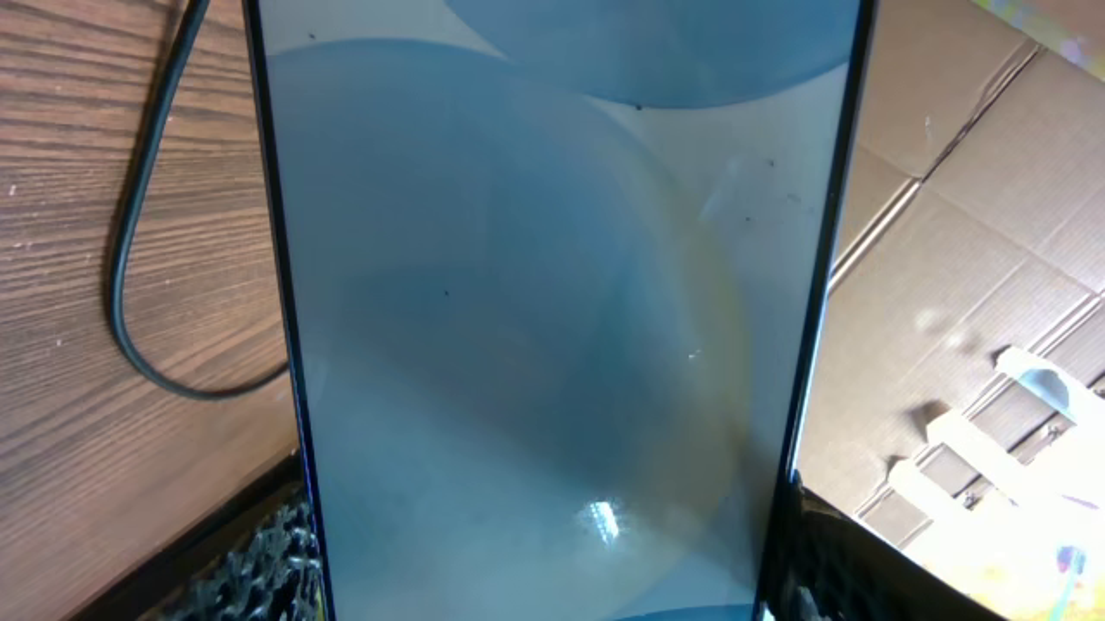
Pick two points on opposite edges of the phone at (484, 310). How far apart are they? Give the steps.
Real size ≈ 6.9 cm
Edge pixels: (285, 310), (820, 310)
Size in the image = 820 - 285 = 535 px
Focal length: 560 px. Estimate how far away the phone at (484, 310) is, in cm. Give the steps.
Distance from the camera = focal length · real size / size in the image = 560 · 6.9 / 535 = 7.2 cm
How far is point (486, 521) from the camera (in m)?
0.08
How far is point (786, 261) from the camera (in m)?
0.07
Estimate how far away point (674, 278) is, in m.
0.07
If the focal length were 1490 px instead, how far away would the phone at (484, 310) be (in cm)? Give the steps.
Distance from the camera = focal length · real size / size in the image = 1490 · 6.9 / 535 = 19.2 cm
